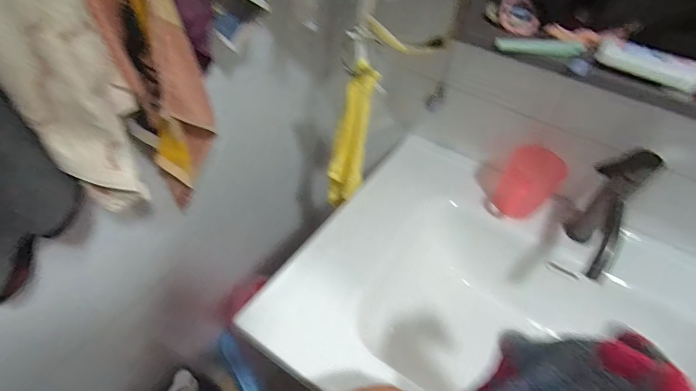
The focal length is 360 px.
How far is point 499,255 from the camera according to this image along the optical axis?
25.50 inches

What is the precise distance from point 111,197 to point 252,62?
314mm

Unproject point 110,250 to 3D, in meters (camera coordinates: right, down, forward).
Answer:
(-0.360, 0.083, 0.551)

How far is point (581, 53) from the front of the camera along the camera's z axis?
44.4 cm

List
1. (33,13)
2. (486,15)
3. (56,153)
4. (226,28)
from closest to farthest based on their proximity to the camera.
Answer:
1. (33,13)
2. (56,153)
3. (226,28)
4. (486,15)

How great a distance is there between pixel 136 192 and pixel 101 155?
2.11 inches

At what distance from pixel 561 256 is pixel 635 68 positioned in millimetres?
332

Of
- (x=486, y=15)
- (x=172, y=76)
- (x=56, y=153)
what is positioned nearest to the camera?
(x=56, y=153)

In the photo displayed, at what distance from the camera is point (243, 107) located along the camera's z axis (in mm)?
634

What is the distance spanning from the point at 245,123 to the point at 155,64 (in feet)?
0.914

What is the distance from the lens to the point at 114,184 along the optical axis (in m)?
0.380

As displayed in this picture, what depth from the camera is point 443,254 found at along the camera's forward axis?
64.3 cm

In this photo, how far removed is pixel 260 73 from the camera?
625 mm

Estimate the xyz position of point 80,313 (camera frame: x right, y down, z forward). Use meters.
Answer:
(-0.402, 0.177, 0.546)

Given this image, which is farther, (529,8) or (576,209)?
(576,209)

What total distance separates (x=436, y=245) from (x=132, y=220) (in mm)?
498

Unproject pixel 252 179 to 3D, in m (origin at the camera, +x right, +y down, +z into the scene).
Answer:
(-0.204, -0.034, 0.781)

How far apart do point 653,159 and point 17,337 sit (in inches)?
35.28

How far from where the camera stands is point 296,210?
98.5cm

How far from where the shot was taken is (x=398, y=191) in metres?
0.636

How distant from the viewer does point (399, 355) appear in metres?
0.561

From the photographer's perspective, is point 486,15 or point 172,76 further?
point 486,15
